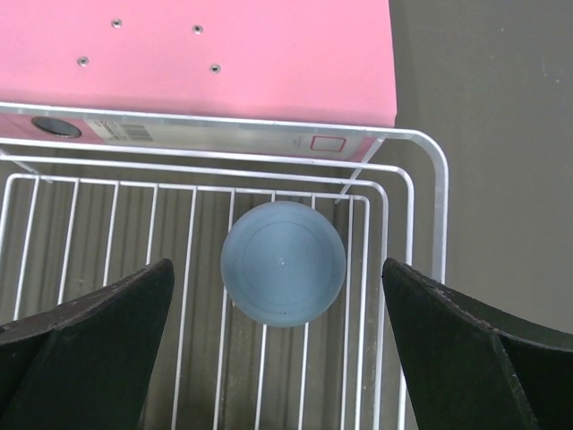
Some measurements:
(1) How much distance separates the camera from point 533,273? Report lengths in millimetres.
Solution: From where the picture was taken, point 533,273 is about 290 millimetres away.
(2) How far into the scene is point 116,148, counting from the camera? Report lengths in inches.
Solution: Point 116,148 sits 10.4 inches from the camera.
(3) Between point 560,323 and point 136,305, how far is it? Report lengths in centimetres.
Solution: In the real scene, point 136,305 and point 560,323 are separated by 33.1 centimetres, point to point.
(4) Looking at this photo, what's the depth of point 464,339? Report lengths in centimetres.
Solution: The distance from the camera to point 464,339 is 8.3 centimetres.
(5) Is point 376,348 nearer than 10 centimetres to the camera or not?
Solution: no
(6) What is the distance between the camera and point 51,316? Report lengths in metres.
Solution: Point 51,316 lies at roughly 0.084 metres from the camera.
